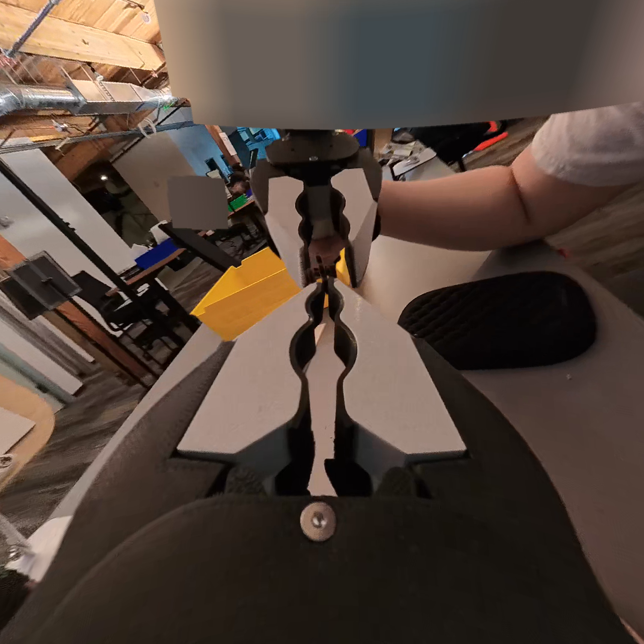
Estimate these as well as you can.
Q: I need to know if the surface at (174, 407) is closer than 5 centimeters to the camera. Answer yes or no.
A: No.
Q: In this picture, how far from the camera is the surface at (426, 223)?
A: 34.8 centimeters or so.
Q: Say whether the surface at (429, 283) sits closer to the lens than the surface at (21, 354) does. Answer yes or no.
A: Yes.
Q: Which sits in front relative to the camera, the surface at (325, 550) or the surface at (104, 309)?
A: The surface at (325, 550), I think.
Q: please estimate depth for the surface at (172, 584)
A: The camera is 4.6 centimeters from the surface at (172, 584).
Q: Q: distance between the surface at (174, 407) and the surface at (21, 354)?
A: About 445.8 centimeters.
